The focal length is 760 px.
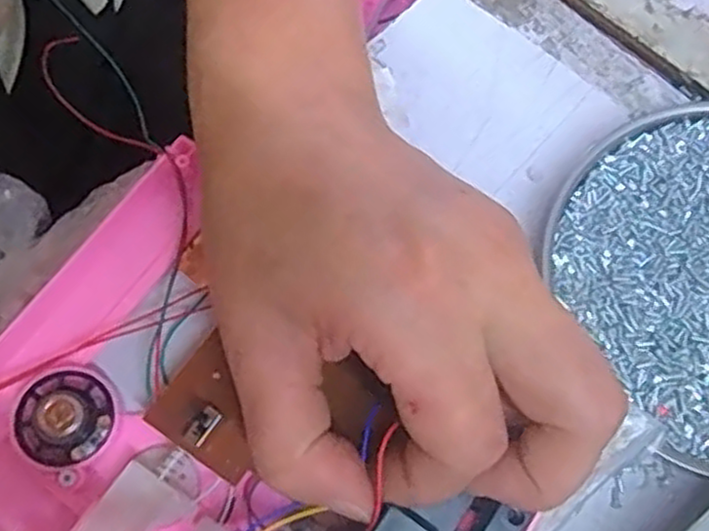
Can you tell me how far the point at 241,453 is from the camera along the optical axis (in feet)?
0.753

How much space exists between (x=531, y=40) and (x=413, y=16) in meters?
0.053

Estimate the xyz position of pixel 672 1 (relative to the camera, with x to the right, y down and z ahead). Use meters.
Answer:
(0.135, -0.112, 0.313)

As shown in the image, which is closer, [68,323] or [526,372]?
[526,372]

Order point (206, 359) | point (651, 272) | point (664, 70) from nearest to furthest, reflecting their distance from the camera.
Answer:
point (206, 359), point (651, 272), point (664, 70)

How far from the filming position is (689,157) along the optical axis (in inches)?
10.86

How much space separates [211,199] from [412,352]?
0.074 metres

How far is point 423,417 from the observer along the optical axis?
17.0cm

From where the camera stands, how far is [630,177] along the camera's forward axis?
279 millimetres

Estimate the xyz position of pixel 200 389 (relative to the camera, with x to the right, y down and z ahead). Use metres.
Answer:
(-0.047, 0.038, 0.235)

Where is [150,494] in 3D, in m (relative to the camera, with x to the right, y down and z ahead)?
(-0.059, 0.067, 0.226)

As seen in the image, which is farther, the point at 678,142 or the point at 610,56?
the point at 610,56

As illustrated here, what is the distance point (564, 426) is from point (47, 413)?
14.9cm

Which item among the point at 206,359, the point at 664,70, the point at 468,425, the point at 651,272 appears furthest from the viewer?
the point at 664,70

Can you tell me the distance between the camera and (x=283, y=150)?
0.644 feet

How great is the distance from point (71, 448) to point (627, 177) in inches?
8.35

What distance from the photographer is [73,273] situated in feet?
0.829

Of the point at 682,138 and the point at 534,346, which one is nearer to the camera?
the point at 534,346

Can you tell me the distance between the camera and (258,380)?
0.193m

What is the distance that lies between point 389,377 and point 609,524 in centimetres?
13.2

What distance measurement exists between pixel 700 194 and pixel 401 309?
168mm

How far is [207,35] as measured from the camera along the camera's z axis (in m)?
0.217

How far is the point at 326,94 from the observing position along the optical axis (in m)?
0.213
